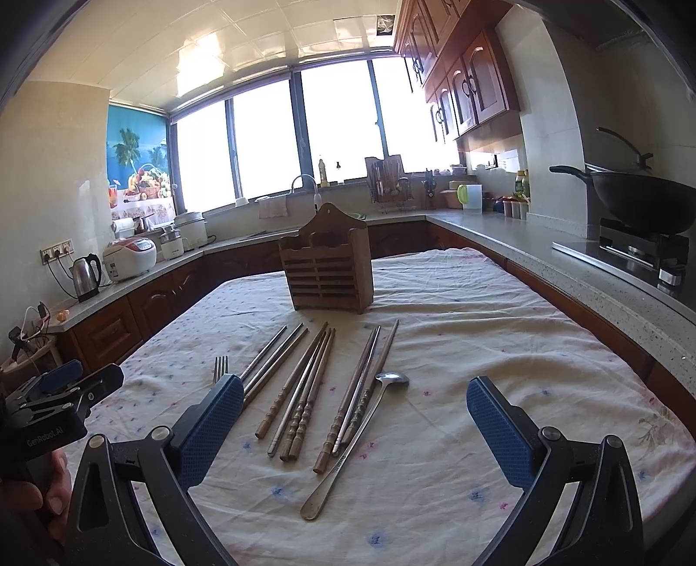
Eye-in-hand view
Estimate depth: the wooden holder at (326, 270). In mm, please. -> Roughly 442mm from the viewpoint.
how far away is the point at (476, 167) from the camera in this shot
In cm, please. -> I'd estimate 173.8cm.
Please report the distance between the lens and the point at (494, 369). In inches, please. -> Looks like 9.6in.
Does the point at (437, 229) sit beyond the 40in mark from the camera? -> yes
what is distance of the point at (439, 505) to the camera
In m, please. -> Roughly 0.133m.
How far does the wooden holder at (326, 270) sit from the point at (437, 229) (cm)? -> roughly 93.9cm
